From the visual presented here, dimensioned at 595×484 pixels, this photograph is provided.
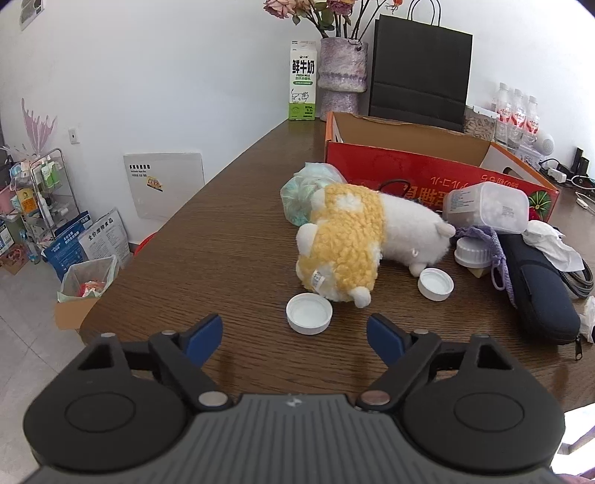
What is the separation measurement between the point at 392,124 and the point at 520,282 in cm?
37.5

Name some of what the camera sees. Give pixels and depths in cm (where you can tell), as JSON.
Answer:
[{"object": "clear plastic tub", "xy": [487, 207]}, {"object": "milk carton", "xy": [303, 82], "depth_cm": 66.7}, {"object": "navy pouch", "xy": [536, 287]}, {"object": "black paper bag", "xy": [420, 71], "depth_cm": 56.2}, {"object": "yellow-and-white plush toy", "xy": [357, 238], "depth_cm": 17.9}, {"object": "open red cardboard box", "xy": [428, 175], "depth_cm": 27.6}]

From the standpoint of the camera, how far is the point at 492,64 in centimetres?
54.5

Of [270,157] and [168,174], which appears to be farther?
[168,174]

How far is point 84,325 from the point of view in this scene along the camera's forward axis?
17.3 cm

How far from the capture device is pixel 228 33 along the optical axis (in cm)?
68.3

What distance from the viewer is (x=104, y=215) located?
130.1 centimetres

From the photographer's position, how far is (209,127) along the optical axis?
90.4 cm

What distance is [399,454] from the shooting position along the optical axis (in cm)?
4.0

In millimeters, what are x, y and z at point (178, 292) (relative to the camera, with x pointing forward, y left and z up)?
(207, 93, -34)

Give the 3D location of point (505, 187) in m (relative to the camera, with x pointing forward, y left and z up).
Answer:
(0.198, -0.194, 0.057)

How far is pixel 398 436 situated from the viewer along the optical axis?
0.148 feet

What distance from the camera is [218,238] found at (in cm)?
26.4

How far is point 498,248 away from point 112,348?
0.809ft

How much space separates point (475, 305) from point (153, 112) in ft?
3.80

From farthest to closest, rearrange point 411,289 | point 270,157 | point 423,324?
1. point 270,157
2. point 411,289
3. point 423,324

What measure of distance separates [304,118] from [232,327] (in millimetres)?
695

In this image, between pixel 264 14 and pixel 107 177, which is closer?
pixel 264 14
